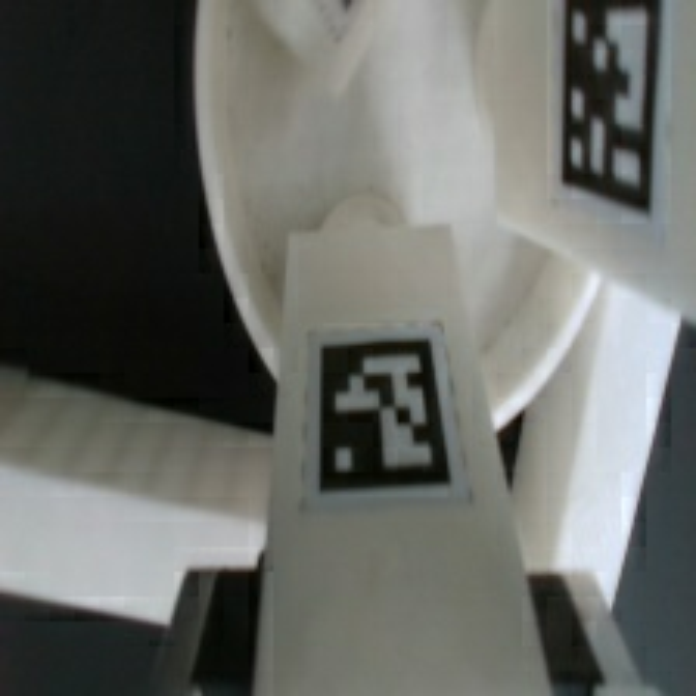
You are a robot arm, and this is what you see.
<question>Calculate the distance from the spot at pixel [644, 66] to the spot at pixel [312, 250].
A) 13 mm B) 118 mm C) 27 mm D) 57 mm</question>
<answer>D)</answer>
<question>Who's farther from the camera here, the spot at pixel [215, 191] or the spot at pixel [644, 66]?
A) the spot at pixel [215, 191] B) the spot at pixel [644, 66]</question>
<answer>A)</answer>
<question>Can you tell how much farther the camera is from the spot at pixel [632, 638] than from the spot at pixel [63, 408]?
A) 67 mm B) 38 mm C) 21 mm</question>
<answer>B)</answer>
<question>Camera distance of the spot at pixel [312, 250]?
A) 43 mm B) 94 mm</question>
<answer>B)</answer>
<question>Work out how far the spot at pixel [237, 430] is from the camera's viewpoint.
A) 149 mm B) 85 mm</question>
<answer>A)</answer>
<question>Give the depth of the spot at pixel [657, 215] relative to the camera.
A) 155 mm B) 74 mm C) 325 mm</question>
<answer>B)</answer>
<question>If you measured straight from the spot at pixel [657, 215] to the spot at pixel [237, 430] with a ruler, what would you get?
A) 113 mm B) 54 mm</question>
<answer>A)</answer>
